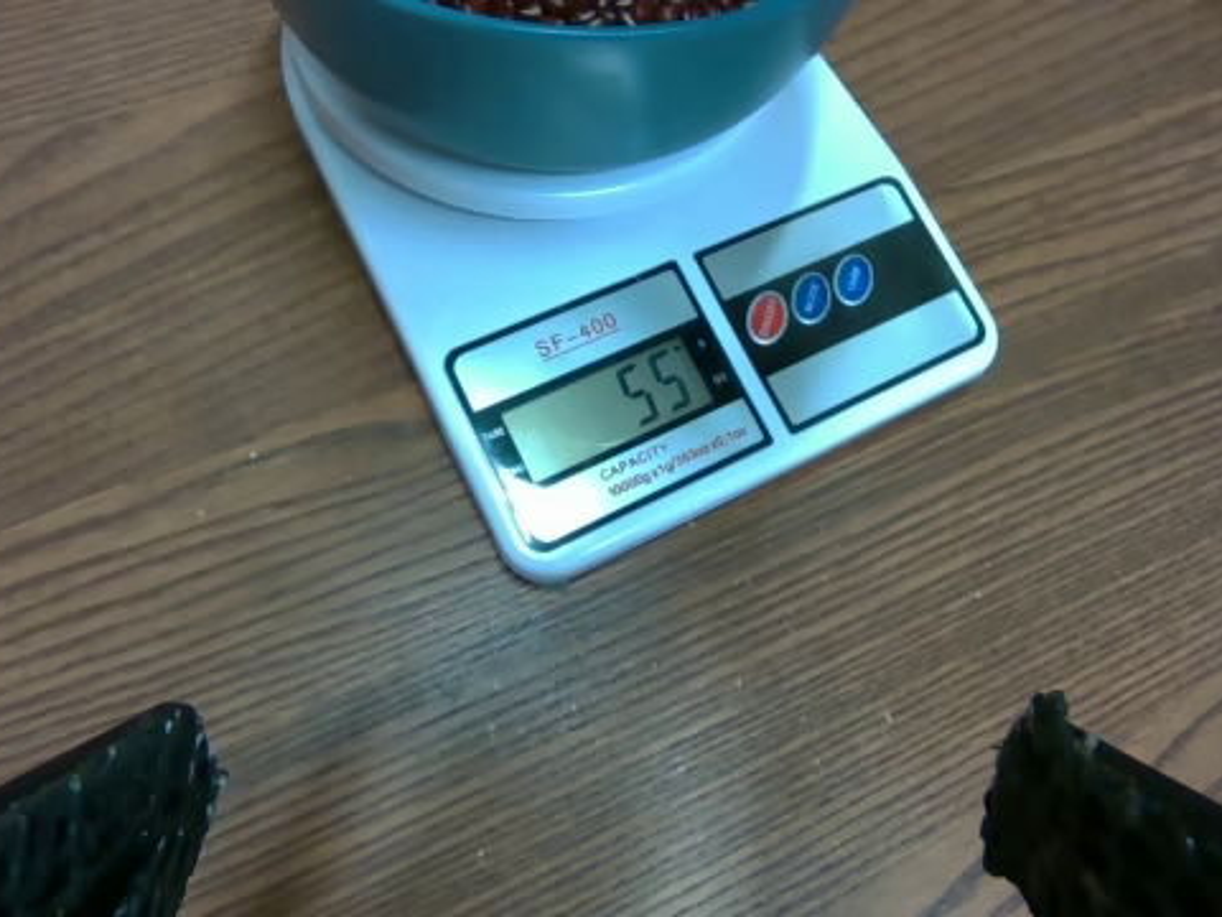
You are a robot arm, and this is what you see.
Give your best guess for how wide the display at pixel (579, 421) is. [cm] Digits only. 2.0
